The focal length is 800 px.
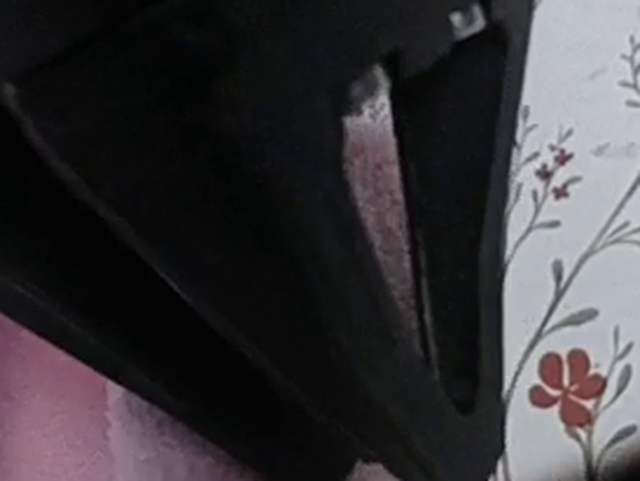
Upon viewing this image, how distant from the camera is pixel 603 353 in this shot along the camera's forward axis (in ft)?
0.475

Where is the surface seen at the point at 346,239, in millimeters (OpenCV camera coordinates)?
(2, 0, 72)

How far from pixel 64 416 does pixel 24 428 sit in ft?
0.038

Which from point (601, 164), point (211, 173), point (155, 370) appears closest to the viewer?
point (211, 173)

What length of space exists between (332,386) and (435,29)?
0.126ft

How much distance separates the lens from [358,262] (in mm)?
75

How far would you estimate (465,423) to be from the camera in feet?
0.324

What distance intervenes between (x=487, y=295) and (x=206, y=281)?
4.5 centimetres

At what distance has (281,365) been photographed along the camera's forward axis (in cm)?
8.0

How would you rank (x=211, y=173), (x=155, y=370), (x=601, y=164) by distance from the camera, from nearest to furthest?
(x=211, y=173) → (x=155, y=370) → (x=601, y=164)

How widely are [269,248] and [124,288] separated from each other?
3.6cm

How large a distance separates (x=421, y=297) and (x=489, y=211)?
1.5 cm

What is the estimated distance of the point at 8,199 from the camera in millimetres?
88

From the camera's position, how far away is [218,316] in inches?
2.98

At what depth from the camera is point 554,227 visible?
0.161 metres

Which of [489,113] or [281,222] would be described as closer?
[281,222]

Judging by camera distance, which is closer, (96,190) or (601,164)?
(96,190)

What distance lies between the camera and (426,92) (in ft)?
0.336

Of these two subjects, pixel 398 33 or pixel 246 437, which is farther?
pixel 246 437

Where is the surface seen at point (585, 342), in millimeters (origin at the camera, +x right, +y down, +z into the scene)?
(51, 19, 148)

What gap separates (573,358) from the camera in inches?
5.80

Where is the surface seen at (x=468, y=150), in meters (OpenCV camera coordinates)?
(0.019, -0.012, 0.101)

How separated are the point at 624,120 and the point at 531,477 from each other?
8.0 cm
